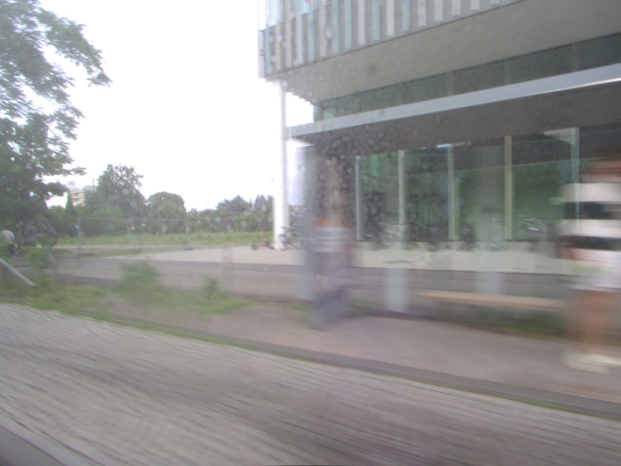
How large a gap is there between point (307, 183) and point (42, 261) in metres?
8.05

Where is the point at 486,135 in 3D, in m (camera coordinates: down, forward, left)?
(-1.16, 4.77, -2.17)

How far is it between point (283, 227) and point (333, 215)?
42.6ft

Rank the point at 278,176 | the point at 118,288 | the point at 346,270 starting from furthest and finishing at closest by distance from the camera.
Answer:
the point at 278,176 > the point at 118,288 > the point at 346,270

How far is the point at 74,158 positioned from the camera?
855 inches

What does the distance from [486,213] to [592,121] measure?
1.44m

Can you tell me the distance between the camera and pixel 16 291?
29.1 ft

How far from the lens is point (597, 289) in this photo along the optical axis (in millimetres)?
3396

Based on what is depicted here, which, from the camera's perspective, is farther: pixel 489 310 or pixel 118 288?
pixel 118 288

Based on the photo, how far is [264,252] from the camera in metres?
17.2

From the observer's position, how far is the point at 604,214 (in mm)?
3461

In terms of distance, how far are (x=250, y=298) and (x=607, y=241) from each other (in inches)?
218

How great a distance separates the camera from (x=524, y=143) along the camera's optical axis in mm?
4780

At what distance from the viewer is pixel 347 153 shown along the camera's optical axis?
580 centimetres

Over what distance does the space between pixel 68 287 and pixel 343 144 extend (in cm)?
717

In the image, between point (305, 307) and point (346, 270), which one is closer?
point (346, 270)

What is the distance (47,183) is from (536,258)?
32.4 meters

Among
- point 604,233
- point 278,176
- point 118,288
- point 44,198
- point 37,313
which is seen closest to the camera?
point 604,233

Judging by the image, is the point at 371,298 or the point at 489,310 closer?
the point at 489,310

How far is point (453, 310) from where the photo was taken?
551 cm

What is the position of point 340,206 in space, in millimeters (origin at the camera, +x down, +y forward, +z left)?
(-365, 5383, -425)

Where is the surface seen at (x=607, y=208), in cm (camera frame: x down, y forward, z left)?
(-21, 344, -265)

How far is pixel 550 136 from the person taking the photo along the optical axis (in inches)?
182
